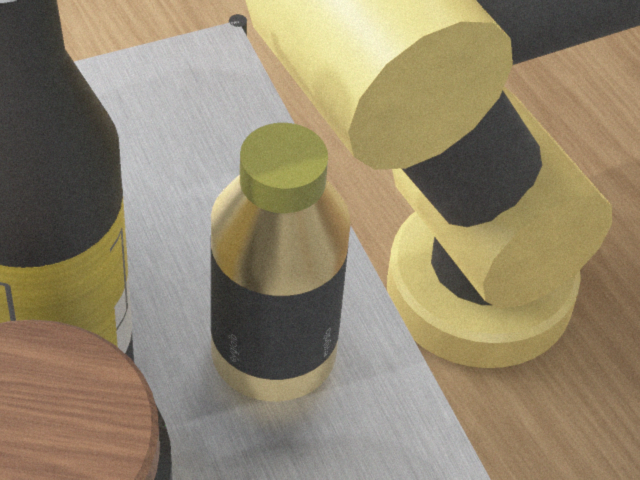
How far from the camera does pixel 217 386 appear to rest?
2.011ft

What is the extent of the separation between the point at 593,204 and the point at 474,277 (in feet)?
0.26

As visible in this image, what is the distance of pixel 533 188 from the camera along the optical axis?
2.919 ft

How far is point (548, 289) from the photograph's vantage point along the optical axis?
0.95m

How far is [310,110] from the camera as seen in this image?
1115 mm

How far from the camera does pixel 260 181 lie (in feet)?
1.73

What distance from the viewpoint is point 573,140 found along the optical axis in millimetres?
1110

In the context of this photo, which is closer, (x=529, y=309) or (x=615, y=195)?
(x=529, y=309)

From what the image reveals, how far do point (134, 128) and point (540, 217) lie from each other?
11.00 inches

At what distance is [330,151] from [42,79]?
63.8 centimetres

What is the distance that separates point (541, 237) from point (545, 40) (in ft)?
0.47

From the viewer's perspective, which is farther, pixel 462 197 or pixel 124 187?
pixel 462 197

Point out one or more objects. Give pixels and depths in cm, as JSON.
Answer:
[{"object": "bottle", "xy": [278, 266], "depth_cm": 54.7}]

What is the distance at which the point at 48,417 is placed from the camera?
0.46m

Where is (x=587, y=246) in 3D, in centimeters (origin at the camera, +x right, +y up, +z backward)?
(15.9, -0.4, -93.8)

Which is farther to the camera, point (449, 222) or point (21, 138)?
point (449, 222)

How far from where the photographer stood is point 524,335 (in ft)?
3.16

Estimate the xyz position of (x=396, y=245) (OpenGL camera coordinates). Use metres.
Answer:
(0.048, -0.003, -0.999)
